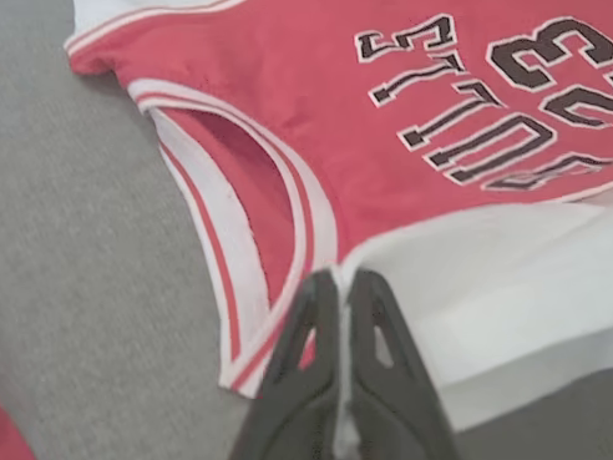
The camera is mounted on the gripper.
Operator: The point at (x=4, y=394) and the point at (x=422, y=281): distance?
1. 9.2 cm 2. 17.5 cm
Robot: 2. 17.5 cm
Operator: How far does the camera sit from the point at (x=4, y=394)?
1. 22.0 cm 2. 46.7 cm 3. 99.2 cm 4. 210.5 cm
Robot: 1. 22.0 cm
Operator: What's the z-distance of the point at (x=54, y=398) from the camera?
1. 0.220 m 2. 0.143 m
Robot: 1. 0.220 m
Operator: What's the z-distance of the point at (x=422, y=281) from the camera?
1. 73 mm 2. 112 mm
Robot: 2. 112 mm
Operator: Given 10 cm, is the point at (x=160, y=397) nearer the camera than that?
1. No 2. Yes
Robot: 1. No
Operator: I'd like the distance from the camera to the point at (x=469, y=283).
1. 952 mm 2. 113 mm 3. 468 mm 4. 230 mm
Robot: 2. 113 mm
